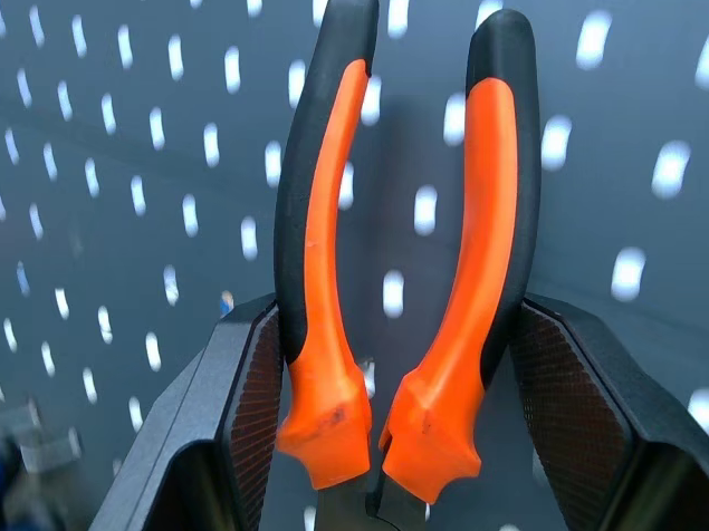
Question: Range to point <84, 383>? [metres] Digits only.
Answer: 0.154

Question: I want to know how far the pliers at <487, 203> is from the camera. [metres] Digits only.
Answer: 0.084

Question: Which sits in front relative to the camera, point <574, 405> or point <125, 317>?
Answer: point <574, 405>

Question: What's the range from the camera to point <473, 461>? [metres] Digits only.
Answer: 0.084

Question: What depth does the camera see point <356, 394> at? [metres] Digits only.
Answer: 0.084

Question: What is the depth value of point <179, 34>? [metres] Digits only.
Answer: 0.138

Question: What's the z-distance of point <21, 282> from the camera? [metres] Digits only.
Answer: 0.164

Question: I need the actual distance from point <125, 317> to the pliers at <487, 203>, not the on-screen one. [metres] Digits only.
Answer: 0.124

